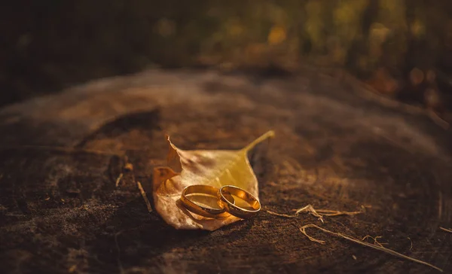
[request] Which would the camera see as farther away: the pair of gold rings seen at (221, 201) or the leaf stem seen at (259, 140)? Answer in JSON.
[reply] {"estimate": "leaf stem"}
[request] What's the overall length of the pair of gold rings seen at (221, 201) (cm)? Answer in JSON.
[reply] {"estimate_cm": 3.5}
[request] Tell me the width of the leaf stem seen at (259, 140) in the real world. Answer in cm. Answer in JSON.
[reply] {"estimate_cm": 0.2}
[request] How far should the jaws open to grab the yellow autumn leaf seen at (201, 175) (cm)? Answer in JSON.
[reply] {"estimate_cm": 4.8}
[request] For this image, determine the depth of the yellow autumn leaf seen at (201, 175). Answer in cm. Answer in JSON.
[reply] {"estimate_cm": 30.6}
